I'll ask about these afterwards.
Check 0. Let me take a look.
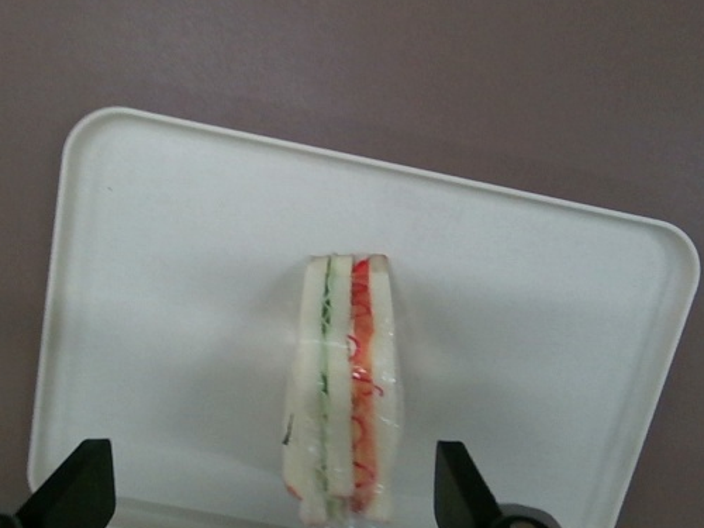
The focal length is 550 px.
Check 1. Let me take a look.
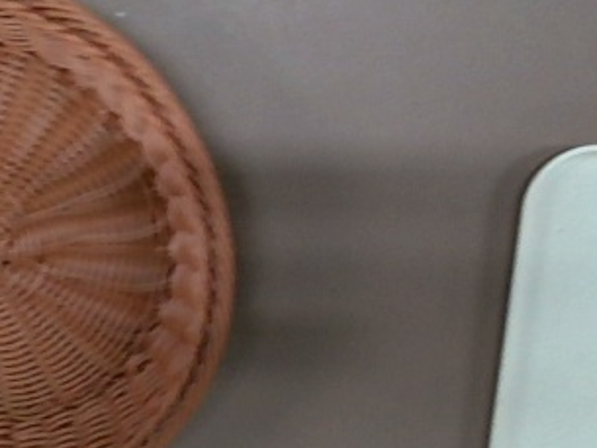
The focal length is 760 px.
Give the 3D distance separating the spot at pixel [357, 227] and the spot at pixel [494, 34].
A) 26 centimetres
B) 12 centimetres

B) 12 centimetres

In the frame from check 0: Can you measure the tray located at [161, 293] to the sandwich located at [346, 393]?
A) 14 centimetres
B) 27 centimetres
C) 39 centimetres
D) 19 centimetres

A) 14 centimetres

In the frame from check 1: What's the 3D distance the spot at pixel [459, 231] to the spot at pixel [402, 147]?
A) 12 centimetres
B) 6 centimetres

B) 6 centimetres

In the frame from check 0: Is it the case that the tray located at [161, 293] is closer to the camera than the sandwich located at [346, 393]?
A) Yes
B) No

B) No

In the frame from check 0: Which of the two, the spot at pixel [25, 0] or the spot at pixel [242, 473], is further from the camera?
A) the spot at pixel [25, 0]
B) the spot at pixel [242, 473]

B) the spot at pixel [242, 473]

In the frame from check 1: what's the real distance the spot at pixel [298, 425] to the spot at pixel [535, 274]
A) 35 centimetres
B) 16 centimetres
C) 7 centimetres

B) 16 centimetres

